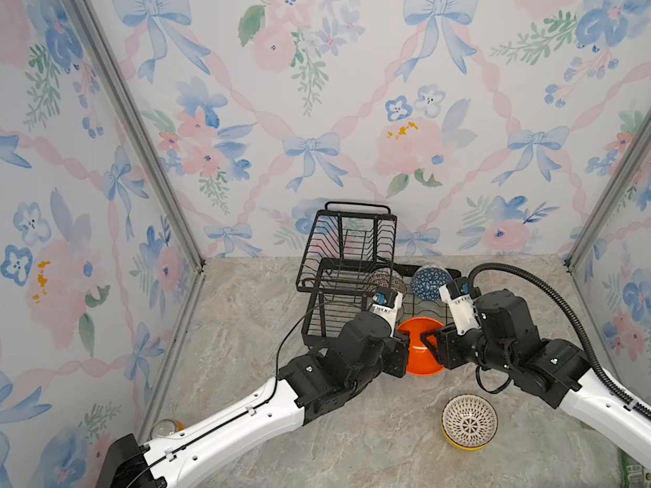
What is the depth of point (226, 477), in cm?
82.5
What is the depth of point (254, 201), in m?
1.10
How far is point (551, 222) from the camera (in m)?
1.16
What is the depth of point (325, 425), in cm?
89.9
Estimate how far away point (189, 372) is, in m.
0.99
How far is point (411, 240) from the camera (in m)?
1.22
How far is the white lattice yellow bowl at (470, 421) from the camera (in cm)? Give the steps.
Physical size ≈ 12.4 cm
Endpoints: (440, 421), (499, 421)
Size in the image = 499 − 440 = 59 px
Focal length ≈ 390 px
Depth = focal length × physical size / size in the image = 390 × 12.4 / 59 = 82.0 cm
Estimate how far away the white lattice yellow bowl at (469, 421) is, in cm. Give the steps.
Physical size ≈ 11.8 cm
Endpoints: (469, 393), (469, 449)
Size in the image = 449 − 393 = 56 px
Depth = focal length × physical size / size in the image = 390 × 11.8 / 56 = 82.2 cm
